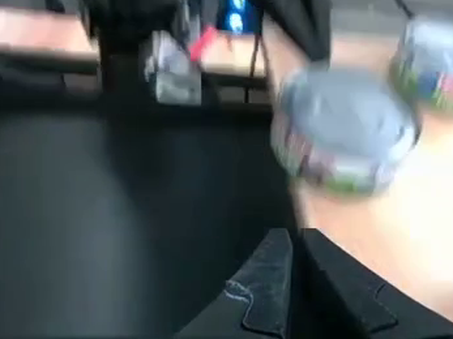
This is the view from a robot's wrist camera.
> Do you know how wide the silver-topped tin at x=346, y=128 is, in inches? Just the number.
3.0
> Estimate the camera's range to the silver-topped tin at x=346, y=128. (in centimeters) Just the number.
23.2
